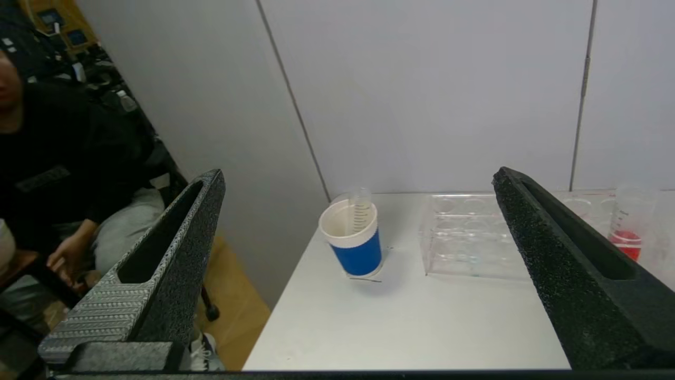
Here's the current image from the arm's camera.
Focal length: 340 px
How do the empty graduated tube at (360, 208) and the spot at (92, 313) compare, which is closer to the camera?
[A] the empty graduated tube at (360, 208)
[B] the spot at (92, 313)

[B]

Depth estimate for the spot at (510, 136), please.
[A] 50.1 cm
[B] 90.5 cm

[A]

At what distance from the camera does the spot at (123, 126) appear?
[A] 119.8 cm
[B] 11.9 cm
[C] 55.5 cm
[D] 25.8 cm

[A]

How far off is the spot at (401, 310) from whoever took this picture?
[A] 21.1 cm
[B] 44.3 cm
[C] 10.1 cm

[B]

